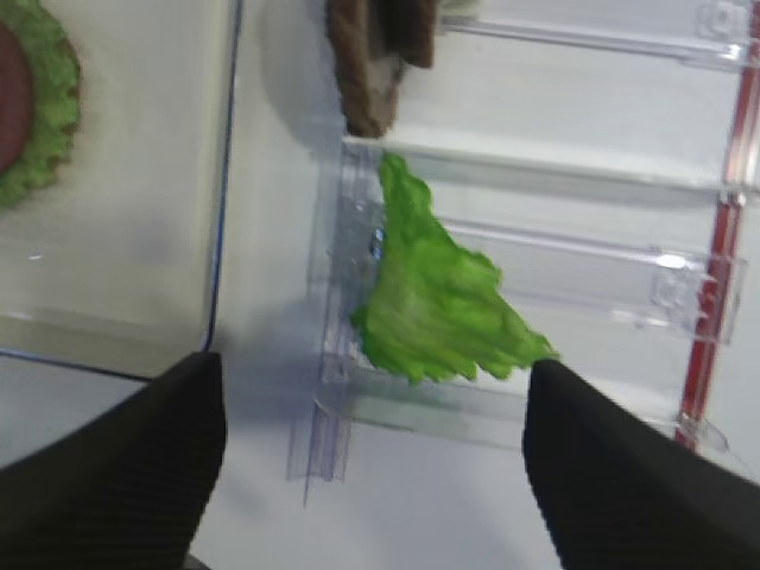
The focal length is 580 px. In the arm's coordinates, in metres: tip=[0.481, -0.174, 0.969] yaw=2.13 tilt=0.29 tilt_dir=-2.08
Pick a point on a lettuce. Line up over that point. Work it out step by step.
Lettuce: at (436, 321)
Going straight down, the gripper lands at: (414, 305)
Gap right in the picture ≈ 0.008 m
Gap up in the picture ≈ -0.006 m
Picture right, in the arm's axes = (cos(yaw), sin(yaw)) = (cos(2.13), sin(2.13)) = (-0.531, 0.848)
Picture up, in the arm's axes = (-sin(yaw), cos(yaw)) = (-0.848, -0.531)
Move = gap right × picture right + gap up × picture up = 0.008 × (-0.531, 0.848) + (-0.006) × (-0.848, -0.531) = (0.001, 0.010) m
Goal = tip + move = (0.481, -0.174) + (0.001, 0.010) = (0.482, -0.164) m
Length of the move = √(0.001² + 0.010²) = 0.010 m
Already lined up (within 0.02 m)? 0.010 < 0.02, so yes
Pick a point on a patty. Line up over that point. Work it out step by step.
Patty: at (17, 83)
Going straight down, the gripper lands at: (414, 305)
Gap right in the picture ≈ -0.173 m
Gap up in the picture ≈ 0.085 m
Picture right, in the arm's axes = (cos(yaw), sin(yaw)) = (cos(2.13), sin(2.13)) = (-0.531, 0.848)
Picture up, in the arm's axes = (-sin(yaw), cos(yaw)) = (-0.848, -0.531)
Move = gap right × picture right + gap up × picture up = -0.173 × (-0.531, 0.848) + 0.085 × (-0.848, -0.531) = (0.020, -0.192) m
Goal = tip + move = (0.481, -0.174) + (0.020, -0.192) = (0.501, -0.366) m
Length of the move = √(0.020² + (-0.192)²) = 0.193 m
Already lined up (within 0.02 m)? 0.193 ≥ 0.02, so no
